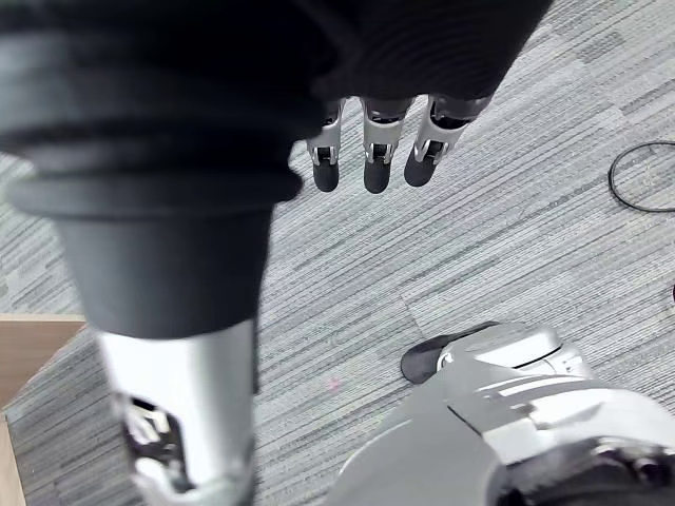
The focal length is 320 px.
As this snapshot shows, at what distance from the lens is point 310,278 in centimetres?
66.5

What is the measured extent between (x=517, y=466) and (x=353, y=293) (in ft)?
1.74

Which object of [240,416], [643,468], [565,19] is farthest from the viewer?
[565,19]

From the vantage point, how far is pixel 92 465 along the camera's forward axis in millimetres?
753

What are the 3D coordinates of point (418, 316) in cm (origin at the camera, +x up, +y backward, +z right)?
(-9.9, -60.0, 17.1)

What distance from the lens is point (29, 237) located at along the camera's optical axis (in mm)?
921

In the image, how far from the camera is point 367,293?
63.1 centimetres

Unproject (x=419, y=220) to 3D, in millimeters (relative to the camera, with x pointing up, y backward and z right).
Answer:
(85, -619, 178)

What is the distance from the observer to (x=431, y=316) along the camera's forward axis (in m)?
0.59

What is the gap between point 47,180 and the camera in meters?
0.04

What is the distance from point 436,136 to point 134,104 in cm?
12.7

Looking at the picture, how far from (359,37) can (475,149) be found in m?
0.65

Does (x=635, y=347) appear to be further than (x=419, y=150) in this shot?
Yes

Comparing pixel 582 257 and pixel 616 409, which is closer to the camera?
pixel 616 409

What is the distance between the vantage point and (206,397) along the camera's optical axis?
0.06 m

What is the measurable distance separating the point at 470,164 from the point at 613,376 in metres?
0.43

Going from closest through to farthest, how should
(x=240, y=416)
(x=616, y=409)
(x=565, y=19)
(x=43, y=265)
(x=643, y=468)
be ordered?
(x=240, y=416) < (x=643, y=468) < (x=616, y=409) < (x=565, y=19) < (x=43, y=265)

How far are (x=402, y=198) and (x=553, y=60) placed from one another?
37.7 cm

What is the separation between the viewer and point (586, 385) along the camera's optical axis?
0.14m

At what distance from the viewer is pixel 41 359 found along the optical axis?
30.12 inches

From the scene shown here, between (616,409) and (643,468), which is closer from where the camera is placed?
(643,468)

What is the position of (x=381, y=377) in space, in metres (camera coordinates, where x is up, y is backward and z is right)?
(-0.216, -0.604, 0.102)

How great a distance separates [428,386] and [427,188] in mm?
468
